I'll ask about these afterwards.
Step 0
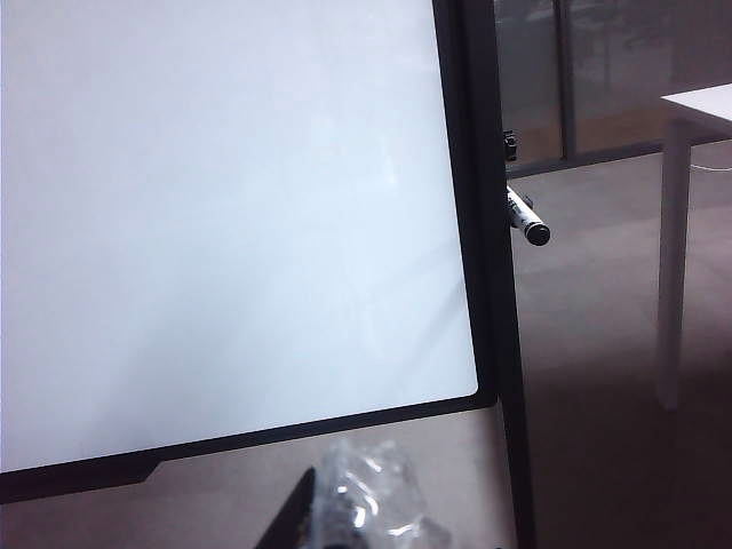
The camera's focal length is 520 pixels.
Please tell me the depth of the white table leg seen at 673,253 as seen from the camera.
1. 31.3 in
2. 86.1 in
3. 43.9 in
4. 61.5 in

3

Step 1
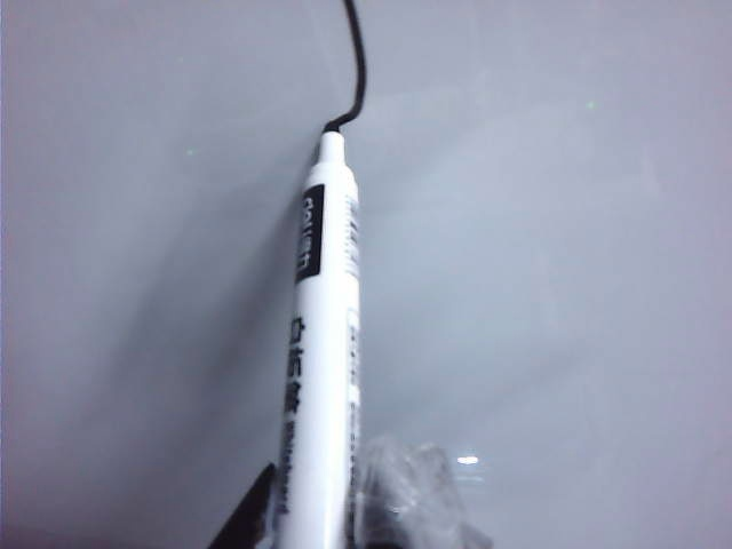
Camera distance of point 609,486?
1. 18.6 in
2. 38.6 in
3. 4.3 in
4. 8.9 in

4

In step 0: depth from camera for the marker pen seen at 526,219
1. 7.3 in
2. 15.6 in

2

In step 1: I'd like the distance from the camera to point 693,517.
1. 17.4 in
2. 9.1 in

2

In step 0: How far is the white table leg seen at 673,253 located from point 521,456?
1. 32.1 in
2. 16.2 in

1

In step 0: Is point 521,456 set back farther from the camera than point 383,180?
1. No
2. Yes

2

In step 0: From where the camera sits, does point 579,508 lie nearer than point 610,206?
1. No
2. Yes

2

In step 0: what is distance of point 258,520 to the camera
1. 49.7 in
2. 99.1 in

1

